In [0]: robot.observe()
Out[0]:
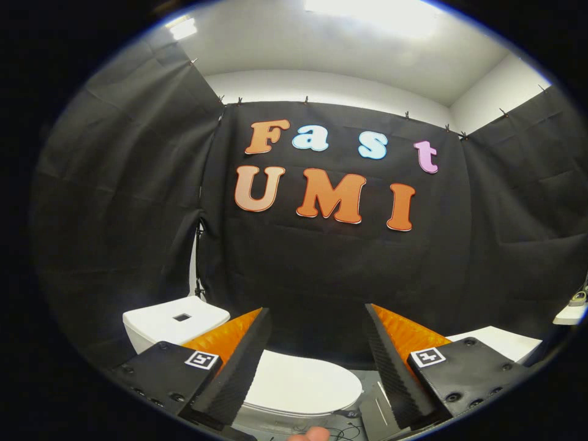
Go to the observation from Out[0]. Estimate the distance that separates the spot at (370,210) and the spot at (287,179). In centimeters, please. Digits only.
55

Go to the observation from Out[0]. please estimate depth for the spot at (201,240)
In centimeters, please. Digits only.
135

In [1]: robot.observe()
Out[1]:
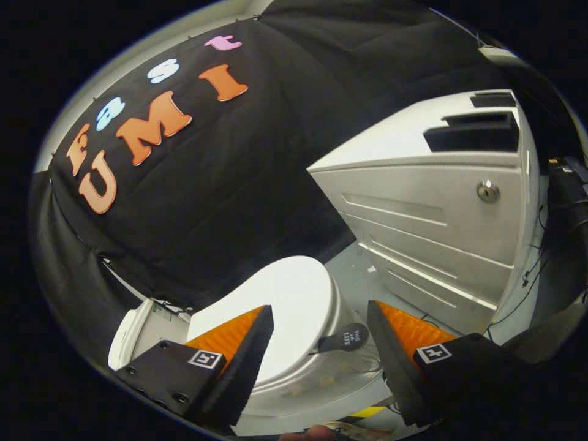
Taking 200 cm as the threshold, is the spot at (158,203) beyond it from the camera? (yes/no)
No.

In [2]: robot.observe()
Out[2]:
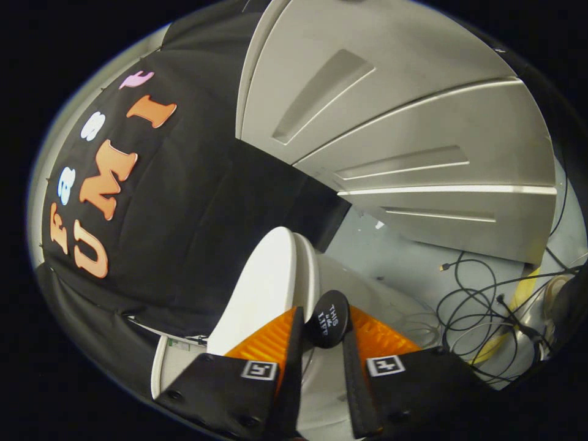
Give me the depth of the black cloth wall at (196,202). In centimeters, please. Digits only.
87

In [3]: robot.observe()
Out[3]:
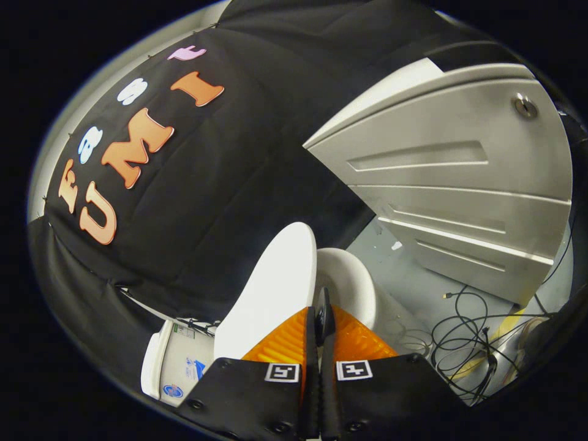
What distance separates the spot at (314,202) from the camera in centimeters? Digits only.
105

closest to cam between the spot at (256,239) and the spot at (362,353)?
spot at (362,353)

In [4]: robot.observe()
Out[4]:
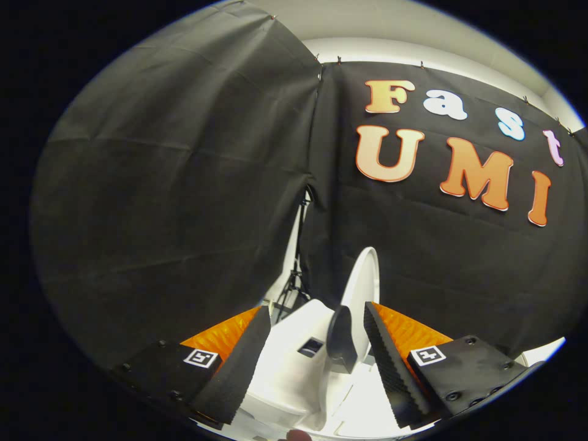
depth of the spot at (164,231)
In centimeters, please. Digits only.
59

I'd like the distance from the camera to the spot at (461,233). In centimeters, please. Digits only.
67

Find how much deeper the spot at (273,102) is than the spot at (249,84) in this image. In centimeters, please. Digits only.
14

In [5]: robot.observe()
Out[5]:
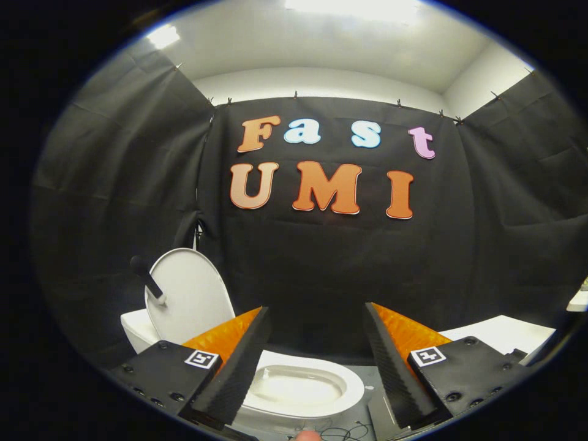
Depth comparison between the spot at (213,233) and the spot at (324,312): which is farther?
spot at (213,233)

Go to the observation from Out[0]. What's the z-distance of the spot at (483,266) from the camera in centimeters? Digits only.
87

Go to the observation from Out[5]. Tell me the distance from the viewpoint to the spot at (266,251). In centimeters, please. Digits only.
120

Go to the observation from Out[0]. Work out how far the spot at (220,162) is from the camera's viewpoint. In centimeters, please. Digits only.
135

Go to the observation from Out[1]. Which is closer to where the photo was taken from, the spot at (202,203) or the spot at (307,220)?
spot at (202,203)

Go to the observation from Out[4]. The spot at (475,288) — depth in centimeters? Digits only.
61

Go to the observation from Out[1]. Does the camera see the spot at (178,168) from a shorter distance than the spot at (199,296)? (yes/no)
Yes.

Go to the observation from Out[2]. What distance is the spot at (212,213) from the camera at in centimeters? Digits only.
91

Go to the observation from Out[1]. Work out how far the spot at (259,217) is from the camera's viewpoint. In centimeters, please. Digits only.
105

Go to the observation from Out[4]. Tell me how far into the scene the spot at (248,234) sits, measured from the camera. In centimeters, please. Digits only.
92

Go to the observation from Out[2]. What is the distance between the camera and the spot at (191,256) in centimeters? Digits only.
91

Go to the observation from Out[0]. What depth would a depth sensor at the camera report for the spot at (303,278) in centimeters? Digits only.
114

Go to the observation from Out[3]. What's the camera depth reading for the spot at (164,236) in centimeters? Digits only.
88

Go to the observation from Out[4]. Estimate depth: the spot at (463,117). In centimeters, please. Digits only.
59

